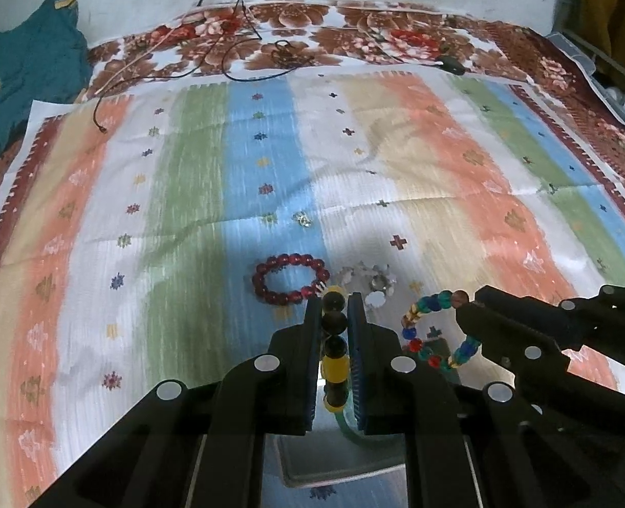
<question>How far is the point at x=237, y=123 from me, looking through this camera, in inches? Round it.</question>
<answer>19 in</answer>
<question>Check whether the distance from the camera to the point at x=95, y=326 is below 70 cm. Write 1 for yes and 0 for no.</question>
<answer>1</answer>
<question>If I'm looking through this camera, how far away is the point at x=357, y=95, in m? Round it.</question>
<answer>0.55 m</answer>
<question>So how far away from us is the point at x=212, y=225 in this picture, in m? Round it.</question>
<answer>0.37 m</answer>
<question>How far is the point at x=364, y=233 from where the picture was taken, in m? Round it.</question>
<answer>0.36 m</answer>
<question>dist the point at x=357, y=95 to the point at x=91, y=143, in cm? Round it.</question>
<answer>52 cm</answer>
